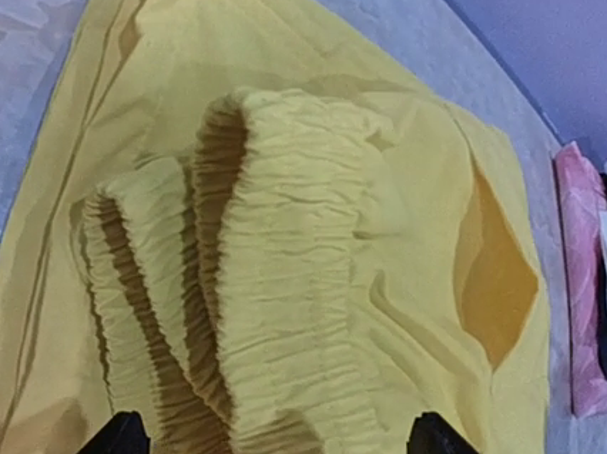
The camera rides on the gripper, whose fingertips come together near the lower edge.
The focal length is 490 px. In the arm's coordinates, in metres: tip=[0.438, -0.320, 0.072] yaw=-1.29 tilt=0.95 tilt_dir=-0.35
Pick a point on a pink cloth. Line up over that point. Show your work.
Pink cloth: at (582, 191)
Going straight down, the gripper lands at: (212, 421)
Gap right in the picture ≈ 0.408 m
Gap up in the picture ≈ 0.137 m
Picture right, in the arm's axes = (cos(yaw), sin(yaw)) = (cos(-1.29), sin(-1.29)) = (0.277, -0.961)
Picture up, in the arm's axes = (-sin(yaw), cos(yaw)) = (0.961, 0.277)
Move = gap right × picture right + gap up × picture up = 0.408 × (0.277, -0.961) + 0.137 × (0.961, 0.277) = (0.245, -0.354) m
New position = tip + move = (0.438, -0.320) + (0.245, -0.354) = (0.683, -0.674) m
Distance to move = √(0.245² + (-0.354)²) = 0.431 m
Lined up already (within 0.02 m)? 0.431 ≥ 0.02, so no
